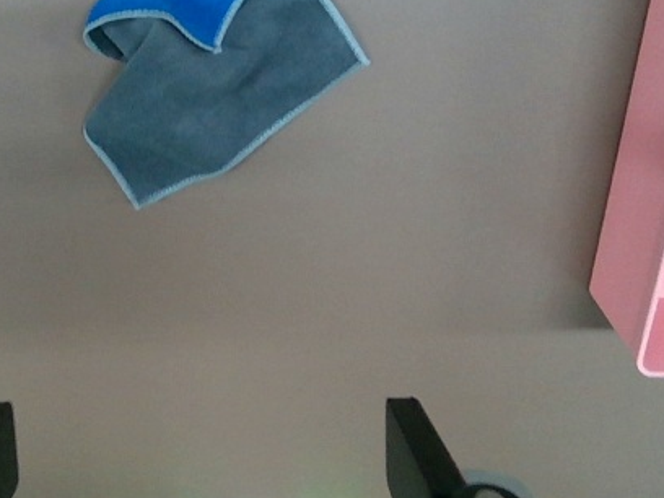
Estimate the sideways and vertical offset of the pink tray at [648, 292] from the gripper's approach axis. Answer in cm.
It's 31 cm right and 6 cm down in the gripper's frame.
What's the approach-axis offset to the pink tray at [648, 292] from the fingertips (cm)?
29 cm ahead.
